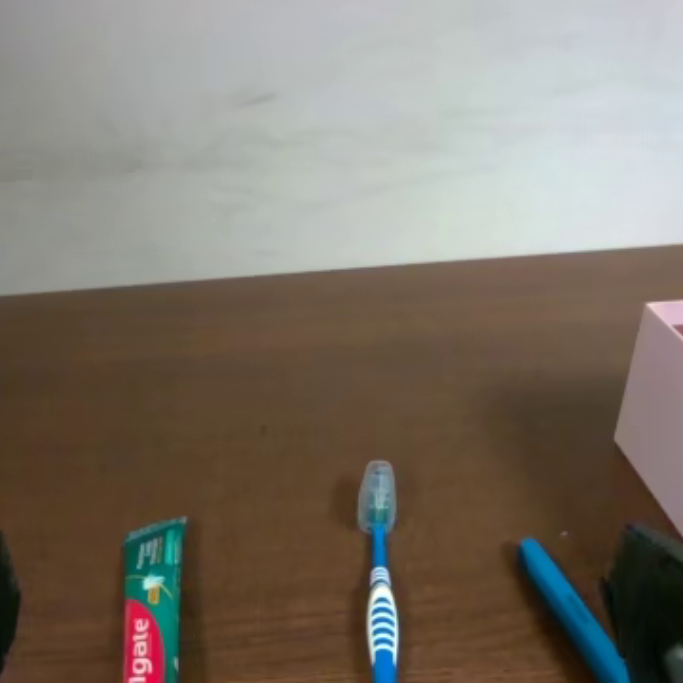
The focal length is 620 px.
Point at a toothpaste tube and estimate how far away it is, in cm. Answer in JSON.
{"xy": [152, 543], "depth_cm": 31.0}
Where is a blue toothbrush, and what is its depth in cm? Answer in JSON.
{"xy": [376, 499], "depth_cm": 31.9}
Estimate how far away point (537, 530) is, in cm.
31.7
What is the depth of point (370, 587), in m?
0.293
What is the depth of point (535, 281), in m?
0.581
